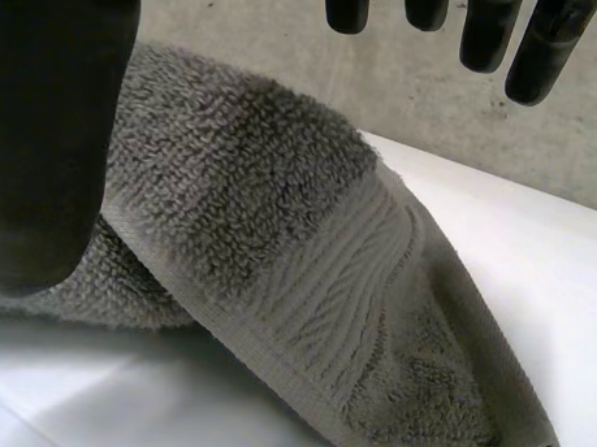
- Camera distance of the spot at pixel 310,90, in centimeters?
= 66.9
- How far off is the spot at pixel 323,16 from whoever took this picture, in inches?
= 25.1
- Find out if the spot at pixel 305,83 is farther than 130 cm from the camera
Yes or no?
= No.
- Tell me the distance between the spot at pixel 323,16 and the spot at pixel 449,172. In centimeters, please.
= 26.2
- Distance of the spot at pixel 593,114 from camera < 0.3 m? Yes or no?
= No.
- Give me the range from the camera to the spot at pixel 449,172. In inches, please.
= 21.2
